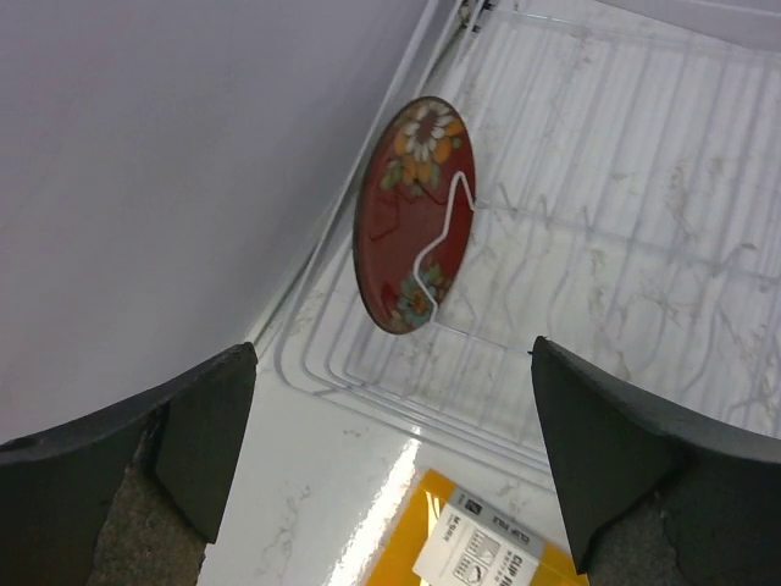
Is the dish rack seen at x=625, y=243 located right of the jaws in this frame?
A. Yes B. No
A
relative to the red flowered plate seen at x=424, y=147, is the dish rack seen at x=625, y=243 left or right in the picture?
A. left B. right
B
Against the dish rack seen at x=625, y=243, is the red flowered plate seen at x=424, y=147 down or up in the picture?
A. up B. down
A
